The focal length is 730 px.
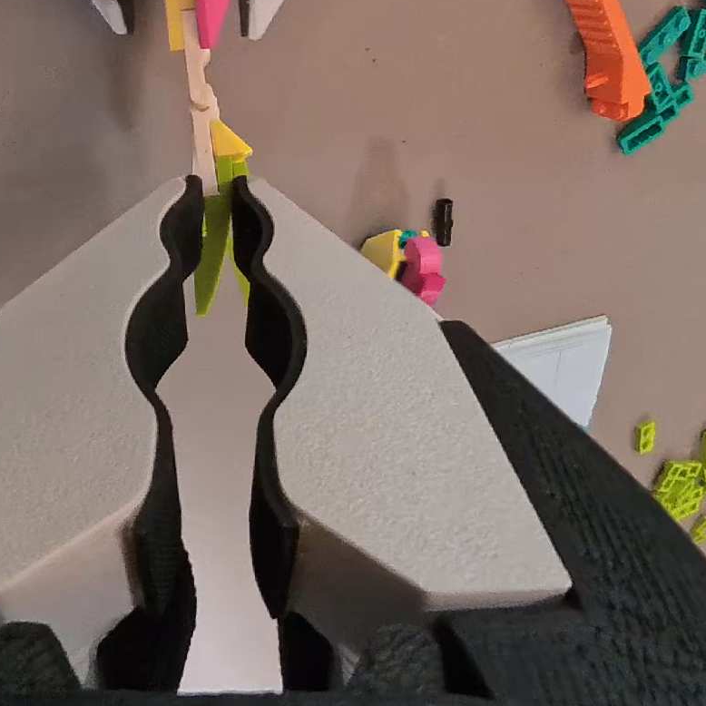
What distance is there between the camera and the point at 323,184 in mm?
224

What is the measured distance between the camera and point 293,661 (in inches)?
12.73

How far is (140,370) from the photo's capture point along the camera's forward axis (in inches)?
3.55

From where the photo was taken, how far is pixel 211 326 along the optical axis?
0.745 ft

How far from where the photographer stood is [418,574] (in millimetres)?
71

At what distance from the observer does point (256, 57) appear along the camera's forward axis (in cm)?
19.1
